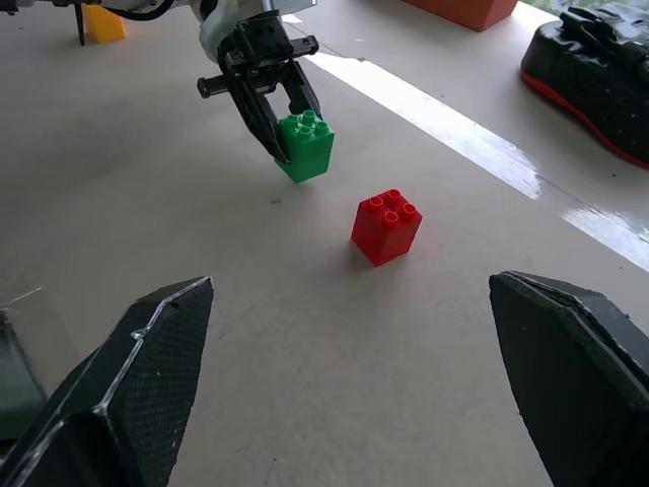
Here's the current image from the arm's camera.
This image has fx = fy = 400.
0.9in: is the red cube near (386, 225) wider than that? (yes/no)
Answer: Yes.
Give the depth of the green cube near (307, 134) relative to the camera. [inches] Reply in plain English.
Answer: In camera coordinates, the green cube near (307, 134) has a depth of 11.0in.
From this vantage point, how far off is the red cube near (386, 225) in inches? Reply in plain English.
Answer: The distance from the camera to the red cube near (386, 225) is 9.8in.
